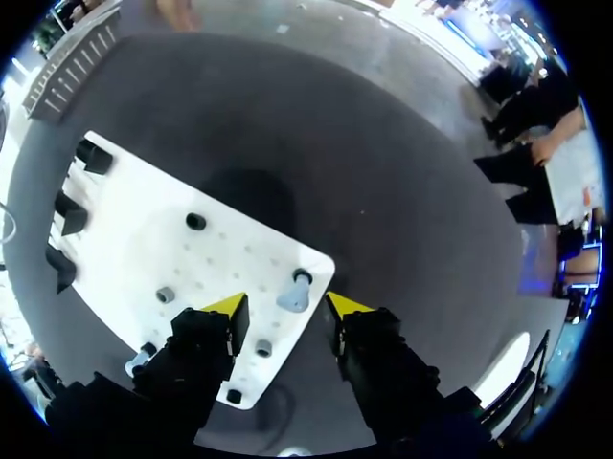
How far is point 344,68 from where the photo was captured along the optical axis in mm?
160

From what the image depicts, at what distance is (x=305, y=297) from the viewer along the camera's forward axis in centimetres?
10.3

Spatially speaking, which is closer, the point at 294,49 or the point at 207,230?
the point at 207,230

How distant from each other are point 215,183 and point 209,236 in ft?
0.13

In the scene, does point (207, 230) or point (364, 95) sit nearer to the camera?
point (207, 230)

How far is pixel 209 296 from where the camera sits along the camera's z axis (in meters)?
0.13

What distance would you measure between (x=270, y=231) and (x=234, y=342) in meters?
0.07

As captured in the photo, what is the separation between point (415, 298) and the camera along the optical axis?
5.76 inches

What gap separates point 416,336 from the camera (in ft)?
0.47

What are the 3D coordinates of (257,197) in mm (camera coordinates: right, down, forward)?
(-26, -18, 141)

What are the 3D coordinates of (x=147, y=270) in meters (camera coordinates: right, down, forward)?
(-0.112, 0.036, 0.122)

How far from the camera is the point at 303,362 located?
0.437 feet

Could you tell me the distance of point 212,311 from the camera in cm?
9.4

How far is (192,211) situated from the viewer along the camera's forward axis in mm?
130

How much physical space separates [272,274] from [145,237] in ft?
0.34

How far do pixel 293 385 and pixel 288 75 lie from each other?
0.910 feet

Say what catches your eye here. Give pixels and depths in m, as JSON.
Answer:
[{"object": "board", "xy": [192, 258], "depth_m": 0.127}, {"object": "light-blue earbud", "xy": [294, 297], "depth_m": 0.101}]
